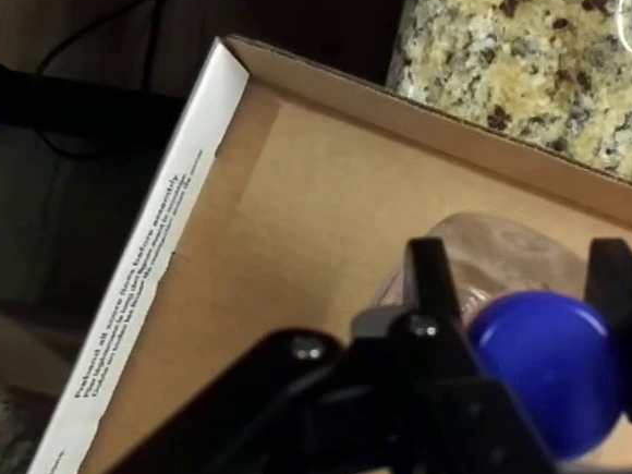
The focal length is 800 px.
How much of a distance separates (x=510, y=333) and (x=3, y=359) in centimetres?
39.1

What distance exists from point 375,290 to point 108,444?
0.401 feet

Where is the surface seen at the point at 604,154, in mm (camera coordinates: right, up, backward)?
(118, 34, -318)

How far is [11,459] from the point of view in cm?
33.5

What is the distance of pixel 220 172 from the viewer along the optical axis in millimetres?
336

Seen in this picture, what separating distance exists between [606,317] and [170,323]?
0.694ft

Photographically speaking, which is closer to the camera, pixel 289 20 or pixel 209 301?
pixel 209 301

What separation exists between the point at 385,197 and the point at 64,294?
39.01 inches

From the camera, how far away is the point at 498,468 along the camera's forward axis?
8.8 centimetres

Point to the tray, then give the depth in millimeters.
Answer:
[320,177], 331 millimeters

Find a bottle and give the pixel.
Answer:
(512, 258)

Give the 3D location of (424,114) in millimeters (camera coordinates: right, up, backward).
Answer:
(40, 45, -291)

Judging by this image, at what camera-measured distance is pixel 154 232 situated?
31.2cm

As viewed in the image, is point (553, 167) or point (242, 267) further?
point (242, 267)

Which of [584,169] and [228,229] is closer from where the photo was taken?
[584,169]

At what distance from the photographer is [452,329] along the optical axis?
0.131 m

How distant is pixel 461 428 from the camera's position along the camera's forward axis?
0.312ft

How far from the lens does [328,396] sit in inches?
4.62

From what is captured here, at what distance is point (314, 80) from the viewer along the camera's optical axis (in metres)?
0.307
